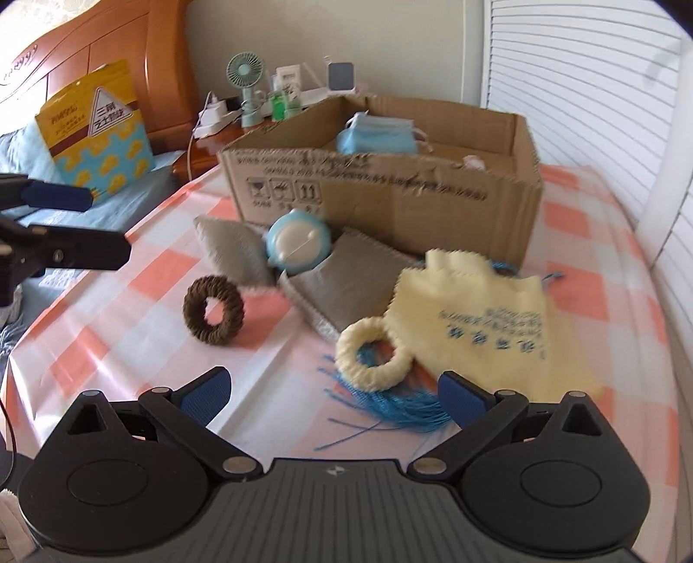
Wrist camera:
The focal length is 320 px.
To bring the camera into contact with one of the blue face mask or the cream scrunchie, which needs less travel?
The cream scrunchie.

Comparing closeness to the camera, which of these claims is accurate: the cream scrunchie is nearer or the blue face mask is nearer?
The cream scrunchie is nearer.

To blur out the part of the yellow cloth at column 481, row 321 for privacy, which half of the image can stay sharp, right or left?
Left.

